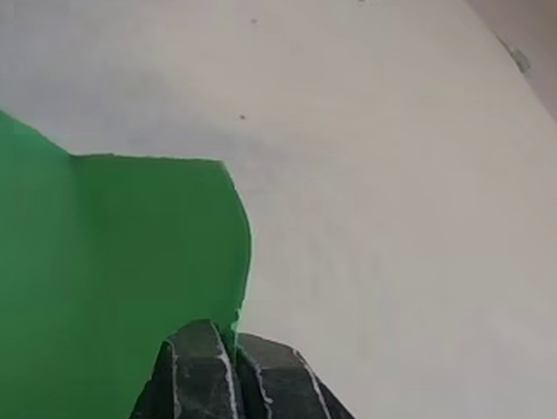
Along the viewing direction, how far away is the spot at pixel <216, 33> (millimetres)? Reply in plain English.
The distance between the lens and the spot at pixel <216, 33> is 232 millimetres.
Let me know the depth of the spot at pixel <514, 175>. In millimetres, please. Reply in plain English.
From the lens, the spot at pixel <514, 175> is about 262 millimetres away.
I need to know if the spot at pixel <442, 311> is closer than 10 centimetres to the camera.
no
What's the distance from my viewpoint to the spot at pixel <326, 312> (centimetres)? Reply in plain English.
From the lens, the spot at pixel <326, 312> is about 16.3 centimetres away.
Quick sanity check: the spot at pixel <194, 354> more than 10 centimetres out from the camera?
no
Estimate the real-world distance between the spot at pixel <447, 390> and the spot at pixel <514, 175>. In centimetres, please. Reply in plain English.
Going straight from the spot at pixel <447, 390> to the spot at pixel <514, 175> covers 11.9 centimetres.
